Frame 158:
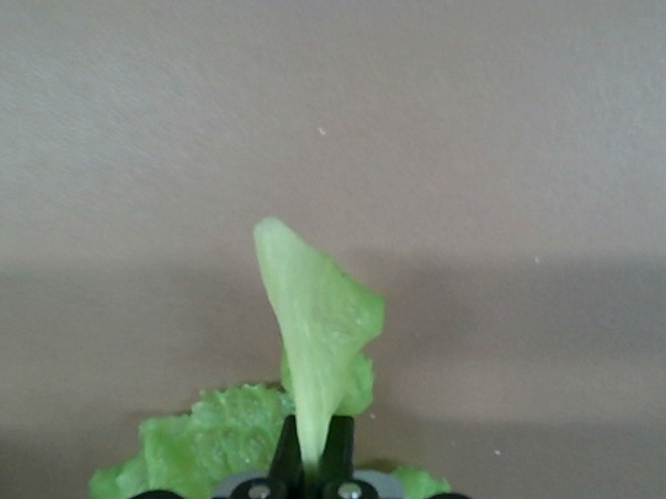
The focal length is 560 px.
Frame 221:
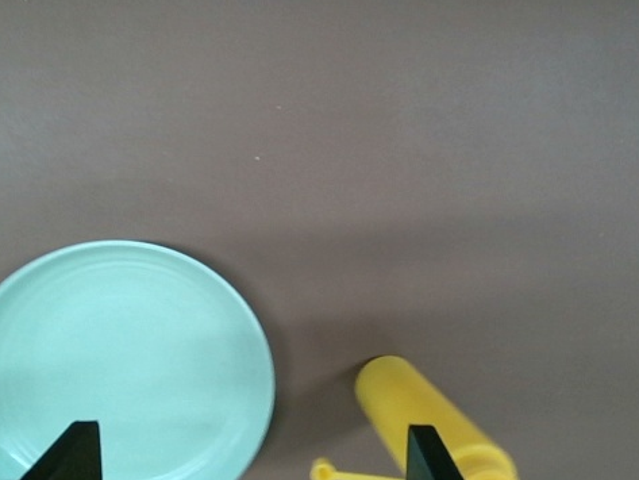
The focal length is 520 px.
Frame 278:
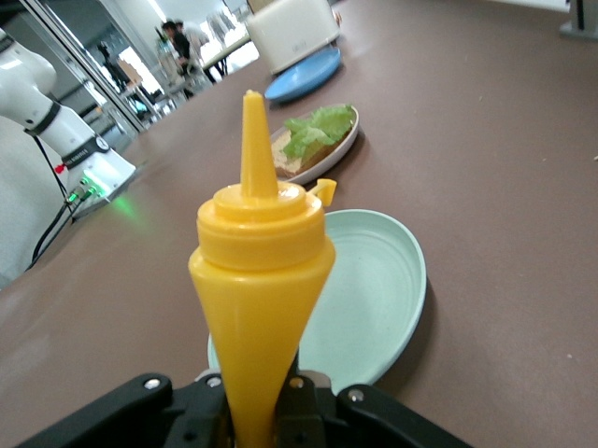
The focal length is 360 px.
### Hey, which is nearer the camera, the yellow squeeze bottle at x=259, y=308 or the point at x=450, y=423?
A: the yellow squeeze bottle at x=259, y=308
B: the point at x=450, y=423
A

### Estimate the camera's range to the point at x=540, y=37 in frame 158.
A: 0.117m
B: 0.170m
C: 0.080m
B

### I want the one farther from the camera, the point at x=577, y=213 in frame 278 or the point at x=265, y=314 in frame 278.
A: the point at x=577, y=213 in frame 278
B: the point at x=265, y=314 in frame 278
A

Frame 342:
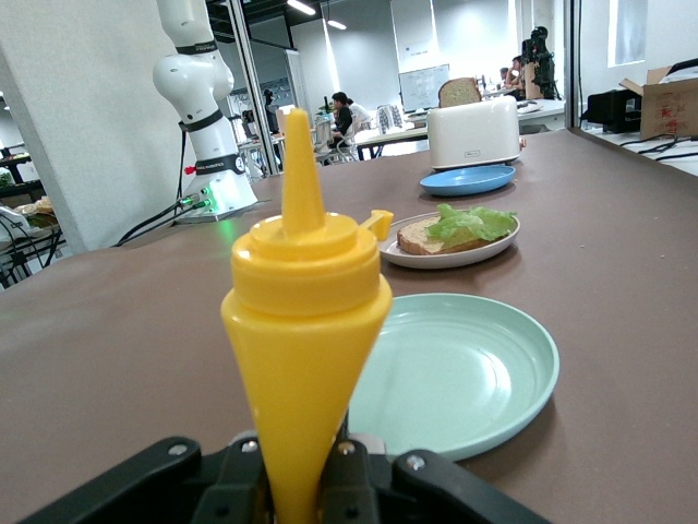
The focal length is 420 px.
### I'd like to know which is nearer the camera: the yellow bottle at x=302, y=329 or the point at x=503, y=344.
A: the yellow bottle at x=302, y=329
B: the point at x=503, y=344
A

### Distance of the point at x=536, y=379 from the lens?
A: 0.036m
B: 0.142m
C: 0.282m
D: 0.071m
C

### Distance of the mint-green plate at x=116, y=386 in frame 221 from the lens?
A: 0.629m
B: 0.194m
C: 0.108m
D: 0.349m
D

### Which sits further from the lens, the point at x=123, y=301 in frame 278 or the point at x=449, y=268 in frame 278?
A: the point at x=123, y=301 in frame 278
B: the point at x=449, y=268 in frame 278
A

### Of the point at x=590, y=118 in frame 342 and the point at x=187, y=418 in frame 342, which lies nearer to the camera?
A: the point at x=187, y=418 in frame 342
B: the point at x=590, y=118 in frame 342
A

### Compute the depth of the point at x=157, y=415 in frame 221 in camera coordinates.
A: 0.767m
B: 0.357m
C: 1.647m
B

